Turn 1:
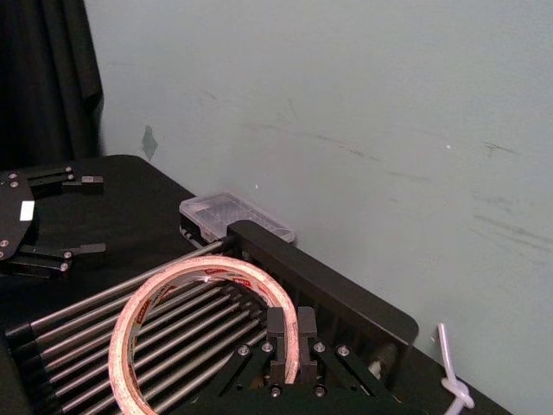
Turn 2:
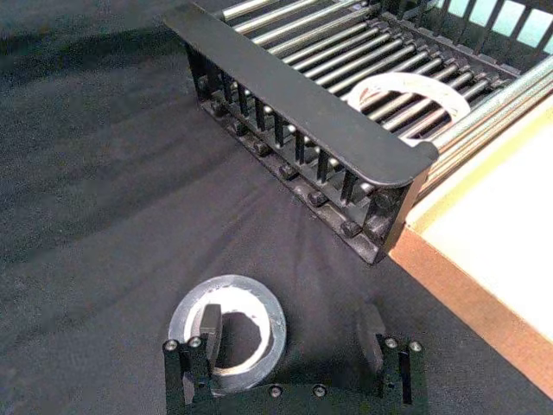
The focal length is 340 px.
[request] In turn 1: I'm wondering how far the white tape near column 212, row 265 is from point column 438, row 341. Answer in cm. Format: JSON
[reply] {"value_cm": 27.4}
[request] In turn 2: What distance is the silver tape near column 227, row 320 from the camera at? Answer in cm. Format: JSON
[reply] {"value_cm": 19.2}
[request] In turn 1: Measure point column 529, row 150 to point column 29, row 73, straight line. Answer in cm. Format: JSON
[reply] {"value_cm": 97.5}
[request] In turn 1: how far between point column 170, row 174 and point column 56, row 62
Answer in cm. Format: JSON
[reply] {"value_cm": 41.8}
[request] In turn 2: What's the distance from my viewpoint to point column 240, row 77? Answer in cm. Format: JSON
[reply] {"value_cm": 18.5}
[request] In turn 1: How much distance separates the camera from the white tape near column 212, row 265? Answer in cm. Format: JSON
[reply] {"value_cm": 19.3}
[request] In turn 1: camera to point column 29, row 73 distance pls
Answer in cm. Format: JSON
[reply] {"value_cm": 78.6}
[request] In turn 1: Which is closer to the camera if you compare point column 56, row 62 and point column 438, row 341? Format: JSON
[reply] {"value": "point column 438, row 341"}
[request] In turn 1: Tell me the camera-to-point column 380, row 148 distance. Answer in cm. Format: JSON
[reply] {"value_cm": 34.0}
